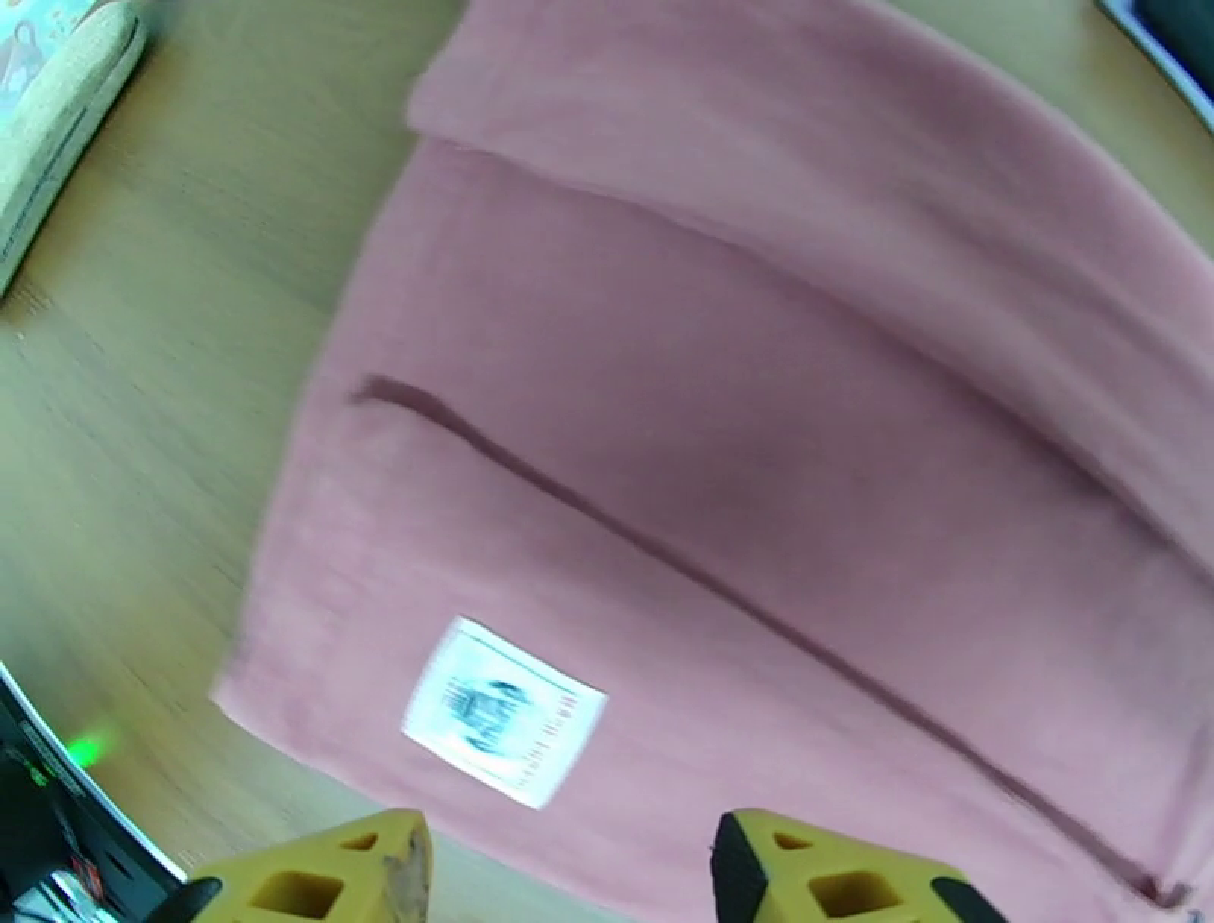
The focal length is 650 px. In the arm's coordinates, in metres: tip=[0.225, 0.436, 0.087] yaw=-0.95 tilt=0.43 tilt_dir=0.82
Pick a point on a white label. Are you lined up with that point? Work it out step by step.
White label: pixel (501, 711)
Spot straight below the gripper: (620, 679)
Offset right in the image ≈ -0.033 m
Offset up in the image ≈ -0.011 m
Image right, in the arm's axes = (cos(yaw), sin(yaw)) = (cos(-0.95), sin(-0.95)) = (0.582, -0.813)
Image up, in the arm's axes = (-sin(yaw), cos(yaw)) = (0.813, 0.582)
Move = offset right * image right + offset up * image up = -0.033 * (0.582, -0.813) + (-0.011) * (0.813, 0.582) = (-0.028, 0.020) m
Goal = tip + move = (0.225, 0.436) + (-0.028, 0.020) = (0.197, 0.456) m
Distance to move = sqrt((-0.028)^2 + 0.020^2) = 0.034 m
Lined up (within 0.02 m)? 0.034 >= 0.02, so no
